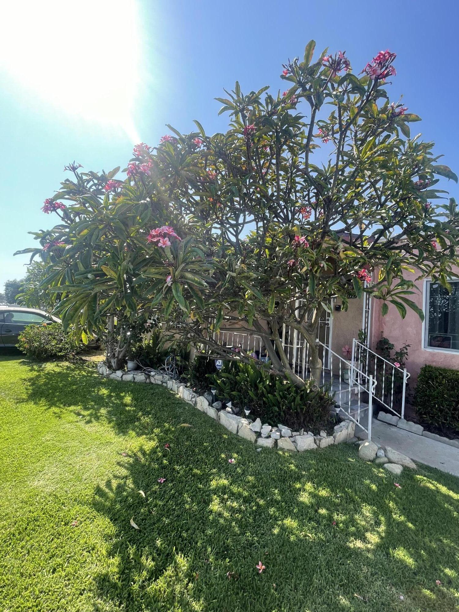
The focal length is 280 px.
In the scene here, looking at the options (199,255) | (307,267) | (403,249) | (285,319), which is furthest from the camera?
(285,319)

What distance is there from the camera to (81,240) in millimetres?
2824

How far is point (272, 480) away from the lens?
340cm

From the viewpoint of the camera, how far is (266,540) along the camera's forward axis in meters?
2.53

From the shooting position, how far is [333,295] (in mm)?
5102

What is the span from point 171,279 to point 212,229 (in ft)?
7.54

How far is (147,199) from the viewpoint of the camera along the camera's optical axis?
3.11 metres

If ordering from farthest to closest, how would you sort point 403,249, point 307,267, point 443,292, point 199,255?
point 443,292, point 403,249, point 307,267, point 199,255

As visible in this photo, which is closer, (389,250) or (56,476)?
(56,476)

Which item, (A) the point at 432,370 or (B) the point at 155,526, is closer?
(B) the point at 155,526

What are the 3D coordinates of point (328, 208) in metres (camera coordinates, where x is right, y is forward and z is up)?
(1.32, 3.79, 1.30)

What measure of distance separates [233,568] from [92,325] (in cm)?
241

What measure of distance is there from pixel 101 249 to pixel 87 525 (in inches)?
107

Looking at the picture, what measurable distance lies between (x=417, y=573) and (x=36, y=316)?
1258 cm

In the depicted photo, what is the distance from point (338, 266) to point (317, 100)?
1.96 m

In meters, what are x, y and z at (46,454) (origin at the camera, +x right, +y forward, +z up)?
(-2.38, 3.70, -1.94)

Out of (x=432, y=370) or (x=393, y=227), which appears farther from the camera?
(x=432, y=370)

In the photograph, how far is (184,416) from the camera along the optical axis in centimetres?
503

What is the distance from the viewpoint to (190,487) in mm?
3213

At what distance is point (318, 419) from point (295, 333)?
2.25 meters

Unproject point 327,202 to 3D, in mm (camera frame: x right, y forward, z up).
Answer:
(1305, 3773, 1370)

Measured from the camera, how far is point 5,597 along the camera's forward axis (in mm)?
1971

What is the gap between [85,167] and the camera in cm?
385
